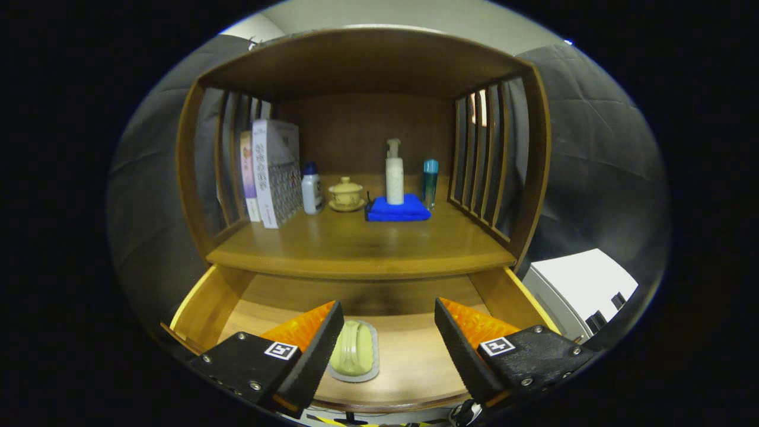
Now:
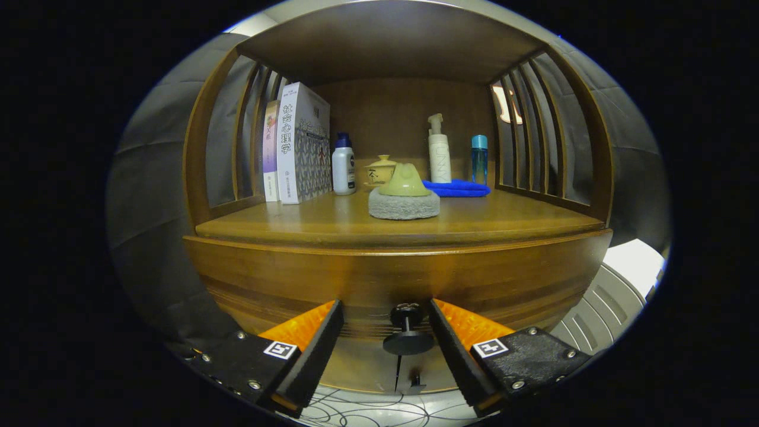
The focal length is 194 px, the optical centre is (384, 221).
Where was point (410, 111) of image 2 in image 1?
[372, 129]
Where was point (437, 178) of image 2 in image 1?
[391, 198]
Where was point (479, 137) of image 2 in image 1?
[431, 162]
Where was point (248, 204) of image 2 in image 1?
[237, 227]
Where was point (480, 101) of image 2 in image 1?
[444, 115]
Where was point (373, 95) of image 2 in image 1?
[339, 112]
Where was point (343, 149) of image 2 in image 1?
[310, 177]
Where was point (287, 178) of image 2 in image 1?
[267, 210]
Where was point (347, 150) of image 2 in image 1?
[314, 178]
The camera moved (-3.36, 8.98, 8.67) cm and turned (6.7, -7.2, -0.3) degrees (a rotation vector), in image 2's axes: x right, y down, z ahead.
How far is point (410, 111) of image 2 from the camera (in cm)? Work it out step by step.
Match in image 1: (372, 129)
Lens distortion: too large to triangulate
Depth: about 40.9 cm
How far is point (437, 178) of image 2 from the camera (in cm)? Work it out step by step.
Match in image 1: (391, 198)
Lens distortion: too large to triangulate
Depth: about 37.5 cm
